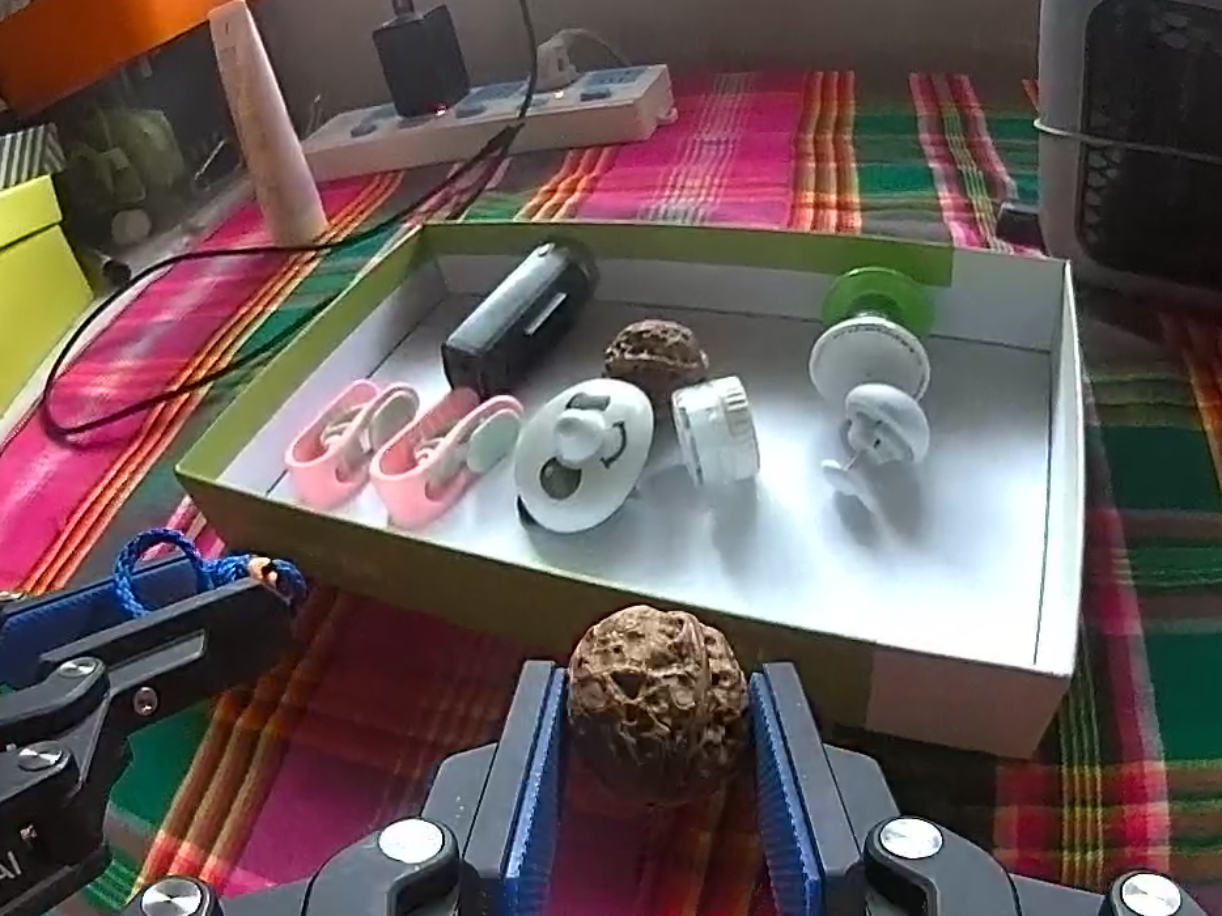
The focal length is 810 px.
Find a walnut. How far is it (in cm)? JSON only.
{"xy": [658, 707], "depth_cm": 10.6}
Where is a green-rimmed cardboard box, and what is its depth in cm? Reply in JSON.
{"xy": [928, 613], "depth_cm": 18.0}
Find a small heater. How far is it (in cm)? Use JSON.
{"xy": [1196, 70], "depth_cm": 18.3}
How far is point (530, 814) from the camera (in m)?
0.085
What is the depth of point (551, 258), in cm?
27.0
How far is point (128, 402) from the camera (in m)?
0.320
